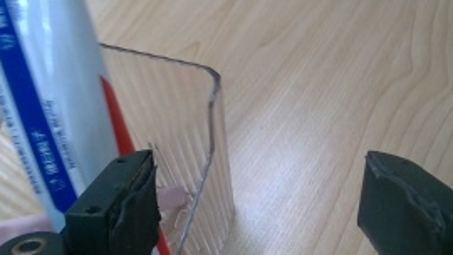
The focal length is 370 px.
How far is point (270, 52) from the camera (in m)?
0.279
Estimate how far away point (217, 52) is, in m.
0.285
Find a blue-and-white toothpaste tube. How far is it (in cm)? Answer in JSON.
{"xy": [26, 19], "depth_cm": 11.3}
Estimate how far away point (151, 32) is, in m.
0.304
